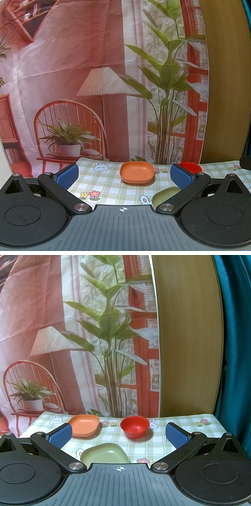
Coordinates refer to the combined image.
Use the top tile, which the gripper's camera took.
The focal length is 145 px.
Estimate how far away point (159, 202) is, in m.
0.454
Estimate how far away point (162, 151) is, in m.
0.738
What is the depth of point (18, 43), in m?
0.524
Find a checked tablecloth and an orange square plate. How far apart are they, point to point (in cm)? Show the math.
Checked tablecloth: at (105, 189), depth ≈ 54.6 cm
Orange square plate: at (136, 172), depth ≈ 64.6 cm
Offset in the image plane ≈ 14.0 cm
Depth offset = 64.6 - 54.6 = 10.0 cm
Total distance = sqrt(offset in the image plane^2 + depth offset^2) = sqrt(14.0^2 + 10.0^2) = 17.2 cm
